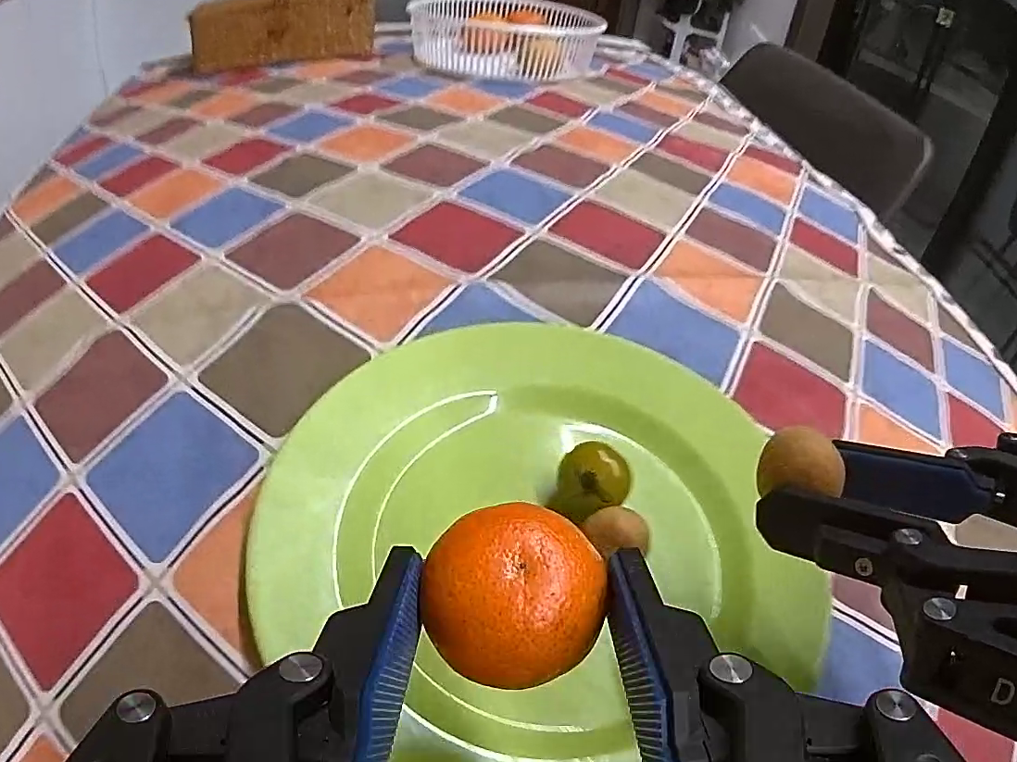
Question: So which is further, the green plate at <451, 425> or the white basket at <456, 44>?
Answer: white basket

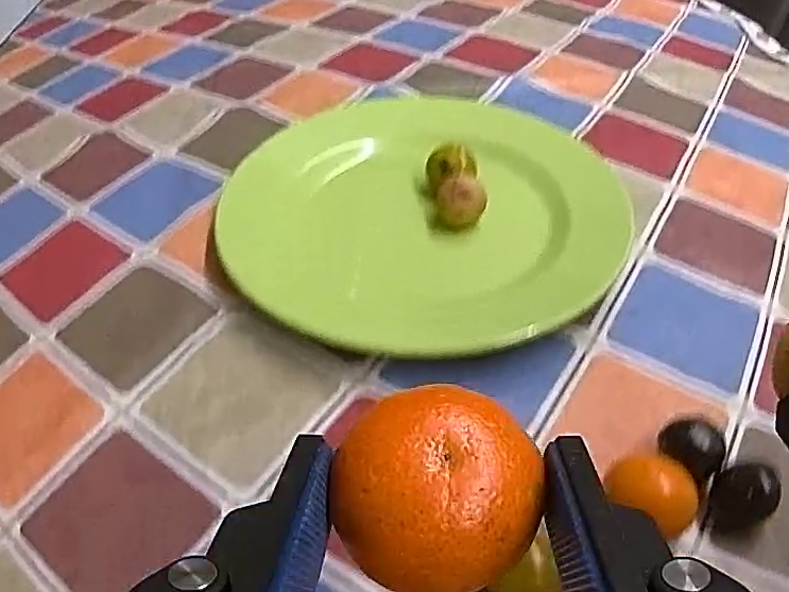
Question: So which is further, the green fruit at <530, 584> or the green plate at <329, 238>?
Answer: green plate

